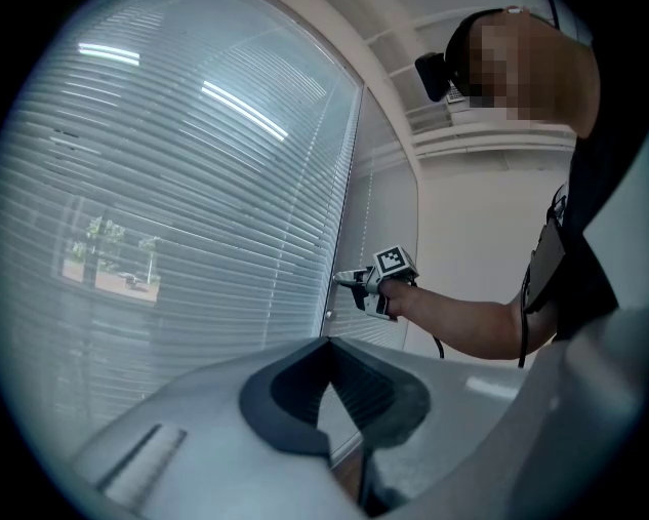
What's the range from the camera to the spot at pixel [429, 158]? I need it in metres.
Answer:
That's 1.489 m.
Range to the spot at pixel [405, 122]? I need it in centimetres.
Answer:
128.0 cm or so.
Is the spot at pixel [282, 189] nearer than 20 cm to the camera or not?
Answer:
no
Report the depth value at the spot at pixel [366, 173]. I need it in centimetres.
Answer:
Looks like 64.2 cm.
